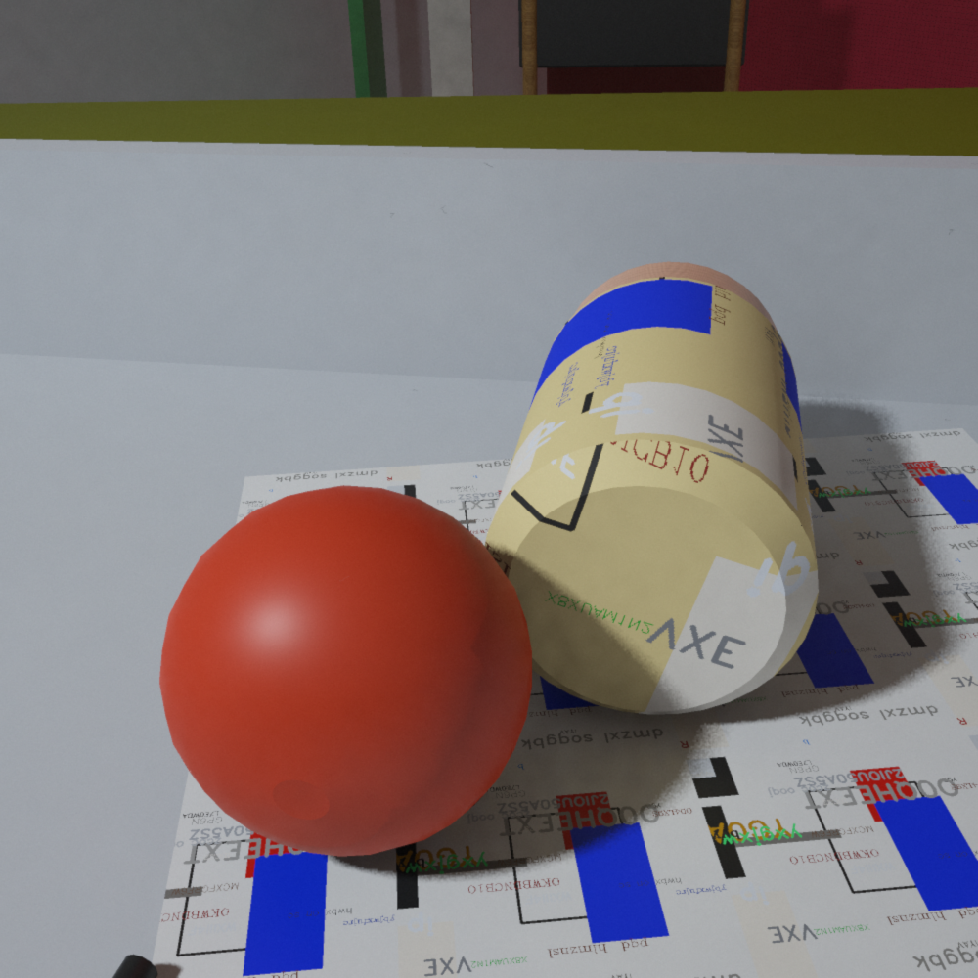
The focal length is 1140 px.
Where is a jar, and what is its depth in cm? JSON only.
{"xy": [661, 498], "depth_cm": 20.0}
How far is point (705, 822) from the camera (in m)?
0.21
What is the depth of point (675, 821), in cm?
20.9
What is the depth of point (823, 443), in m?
0.33
